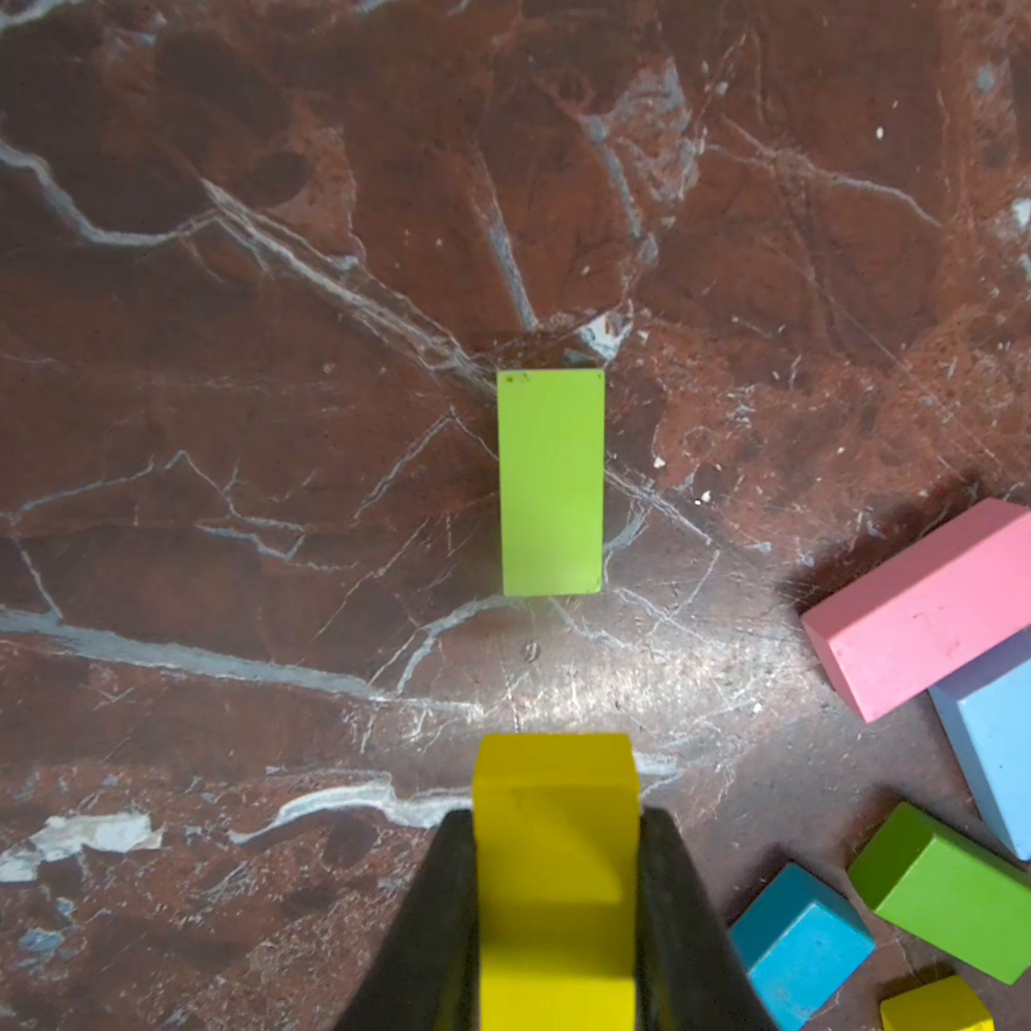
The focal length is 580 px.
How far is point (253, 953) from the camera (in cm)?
17.0
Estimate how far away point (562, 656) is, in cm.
15.8
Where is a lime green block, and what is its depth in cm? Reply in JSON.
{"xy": [933, 882], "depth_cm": 17.0}
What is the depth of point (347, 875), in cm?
16.7
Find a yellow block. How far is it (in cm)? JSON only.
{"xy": [555, 785], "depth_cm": 8.4}
